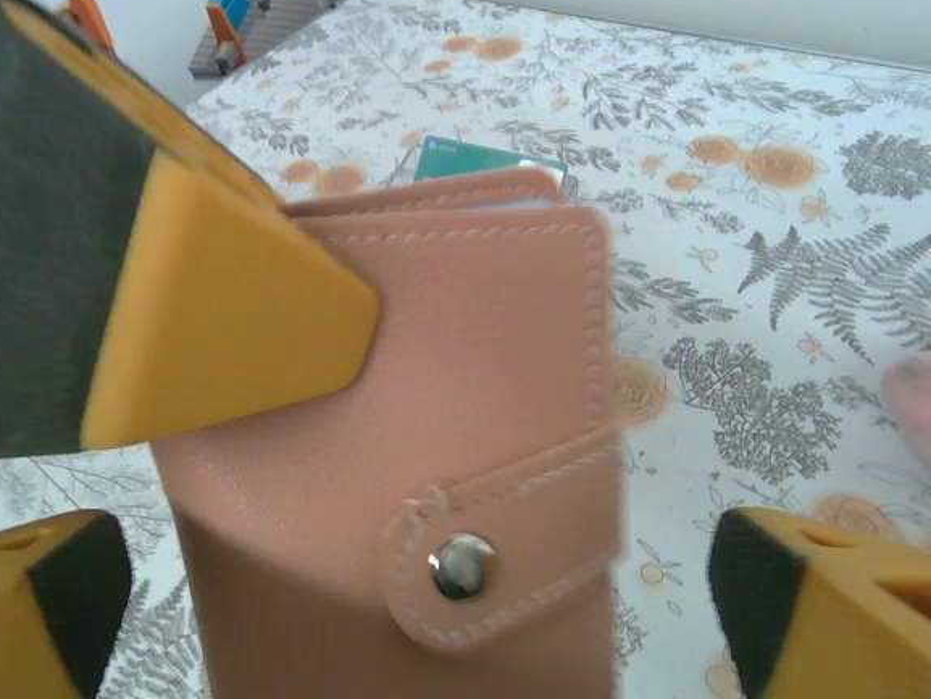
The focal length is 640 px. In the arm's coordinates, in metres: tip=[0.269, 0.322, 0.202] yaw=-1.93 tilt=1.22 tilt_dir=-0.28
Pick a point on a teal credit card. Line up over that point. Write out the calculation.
Teal credit card: at (444, 157)
Going straight down, the gripper lands at: (420, 542)
Gap right in the picture ≈ -0.007 m, after correcting for the viewing angle (in raw pixels, the point is right of the landing spot)
Gap up in the picture ≈ 0.267 m
Picture right, in the arm's axes = (cos(yaw), sin(yaw)) = (cos(-1.93), sin(-1.93)) = (-0.352, -0.936)
Picture up, in the arm's axes = (-sin(yaw), cos(yaw)) = (0.936, -0.352)
Move = gap right × picture right + gap up × picture up = -0.007 × (-0.352, -0.936) + 0.267 × (0.936, -0.352) = (0.252, -0.087) m
New position = tip + move = (0.269, 0.322) + (0.252, -0.087) = (0.521, 0.235) m
Length of the move = √(0.252² + (-0.087)²) = 0.267 m
Lined up before the move (within 0.02 m)? 0.267 ≥ 0.02, so no
